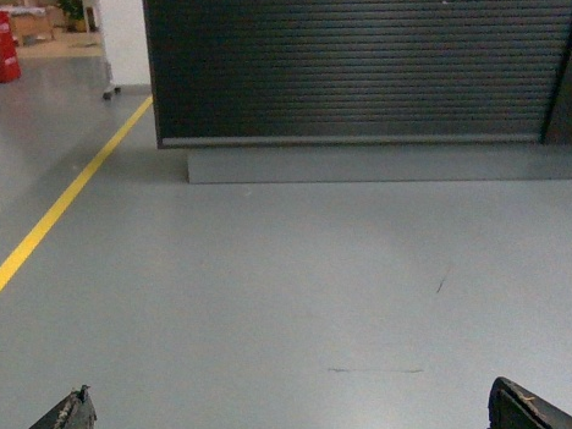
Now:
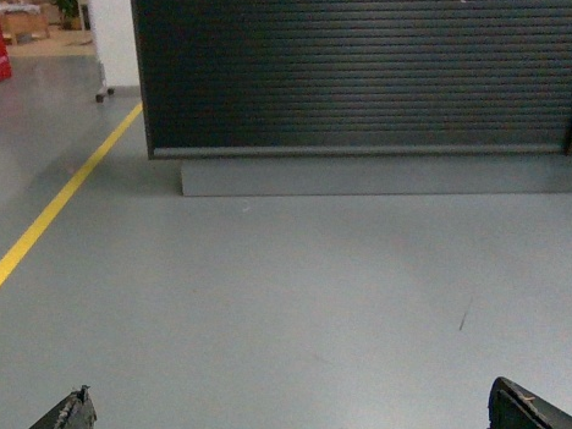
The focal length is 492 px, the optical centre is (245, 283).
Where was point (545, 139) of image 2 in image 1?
[523, 130]
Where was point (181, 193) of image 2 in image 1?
[187, 181]
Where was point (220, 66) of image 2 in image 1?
[225, 62]
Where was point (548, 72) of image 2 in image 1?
[525, 67]
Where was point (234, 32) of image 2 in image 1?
[237, 31]
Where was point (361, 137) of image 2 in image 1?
[354, 128]
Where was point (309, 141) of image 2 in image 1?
[307, 131]
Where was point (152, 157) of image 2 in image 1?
[161, 146]
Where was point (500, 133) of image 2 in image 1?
[483, 124]
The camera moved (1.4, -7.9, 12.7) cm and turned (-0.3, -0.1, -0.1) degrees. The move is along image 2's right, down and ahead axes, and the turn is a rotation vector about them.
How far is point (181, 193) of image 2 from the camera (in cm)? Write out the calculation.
Same point in image 1: (187, 181)
Lens distortion: small
Without the rotation = (187, 181) rotated by (0.3, 0.1, 0.1) degrees = (188, 178)
Disparity in y = 178 - 193 = -15 px
Pixels from centre = 178 - 283 = -105 px
Depth = (focal length * move down - pixels from centre * move ahead) / disparity = (492 * (-7.9) - (-105) * 12.7) / (-15) = (-3886.8 - (-1333.5)) / (-15) = -2553.3 / (-15) = 170.2 cm
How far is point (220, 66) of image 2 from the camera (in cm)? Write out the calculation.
Same point in image 1: (225, 62)
Lens distortion: small
Without the rotation = (225, 62) rotated by (0.3, 0.1, 0.1) degrees = (226, 59)
Disparity in y = 59 - 66 = -7 px, too small to triangulate
Depth ≈ 143.0 cm
